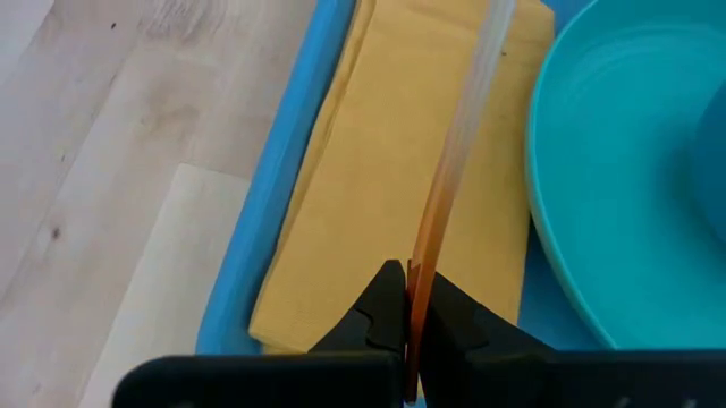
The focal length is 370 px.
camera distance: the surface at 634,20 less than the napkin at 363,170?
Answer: No
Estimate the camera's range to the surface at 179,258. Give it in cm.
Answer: 17 centimeters
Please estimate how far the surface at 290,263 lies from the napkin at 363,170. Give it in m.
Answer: 0.06 meters
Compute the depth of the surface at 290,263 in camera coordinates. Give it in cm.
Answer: 16 centimeters
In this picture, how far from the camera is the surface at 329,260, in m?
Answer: 0.16 meters
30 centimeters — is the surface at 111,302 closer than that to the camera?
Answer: Yes
